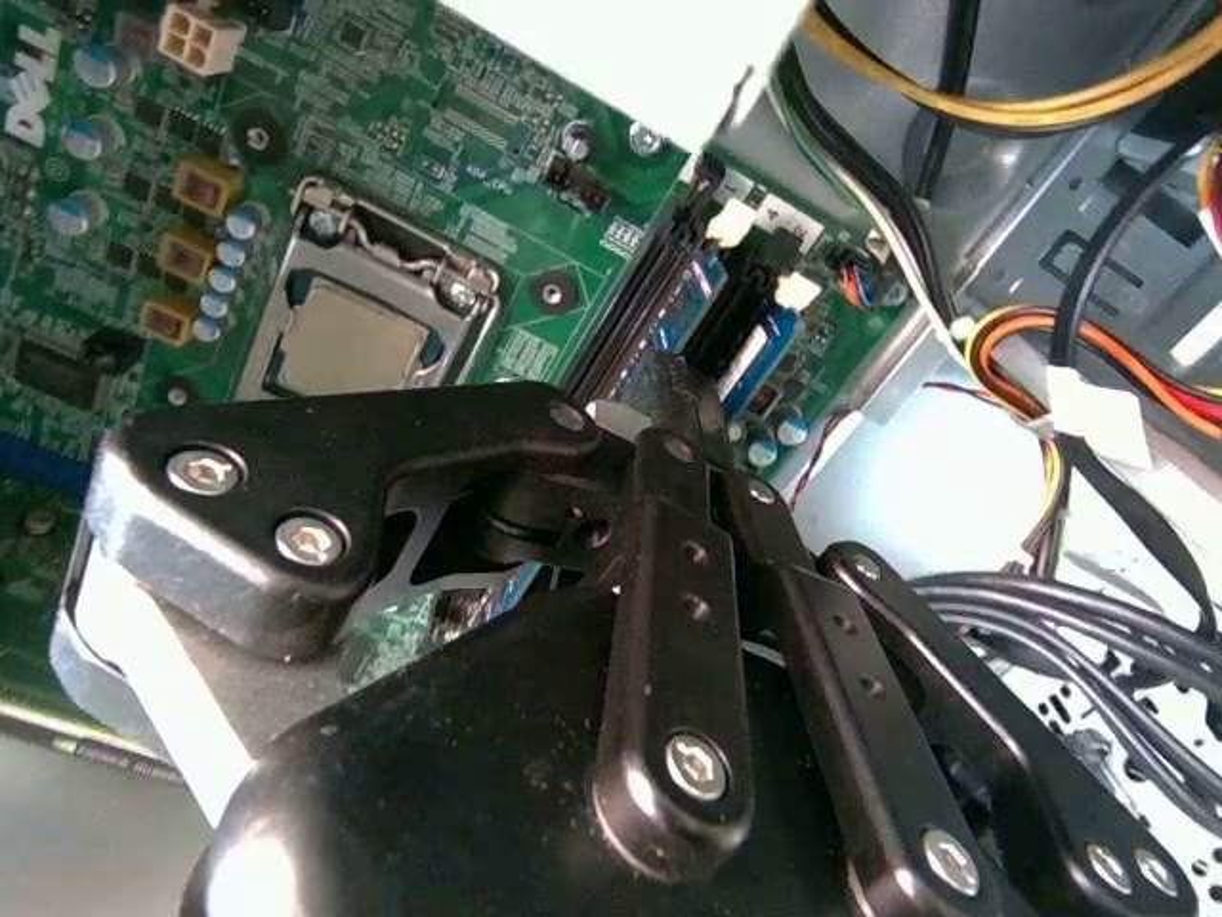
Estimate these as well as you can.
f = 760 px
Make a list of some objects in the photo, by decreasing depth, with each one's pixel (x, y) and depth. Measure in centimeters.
- green computer motherboard: [241, 199], 17.3 cm
- black cable bundle: [1028, 614], 17.1 cm
- black cable bundle: [959, 52], 16.6 cm
- blue RAM module: [703, 279], 16.5 cm
- black cable bundle: [816, 121], 16.4 cm
- white cable connector: [203, 42], 14.8 cm
- black cable bundle: [1142, 518], 14.7 cm
- yellow wire bundle: [1112, 96], 11.9 cm

